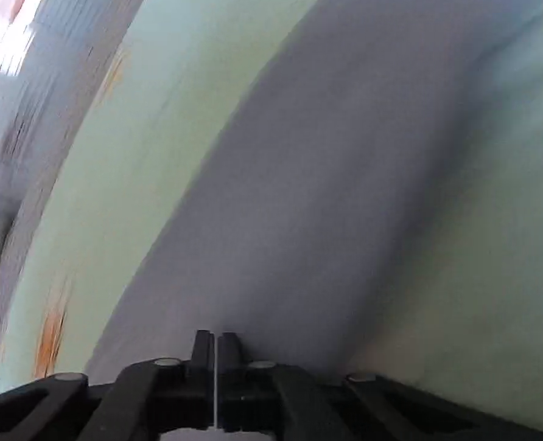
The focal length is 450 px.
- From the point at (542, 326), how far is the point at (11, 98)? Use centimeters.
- Estimated: 229.9 cm.
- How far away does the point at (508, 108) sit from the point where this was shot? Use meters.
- I'd estimate 0.091 m.
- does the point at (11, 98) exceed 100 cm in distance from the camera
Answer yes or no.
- Yes.
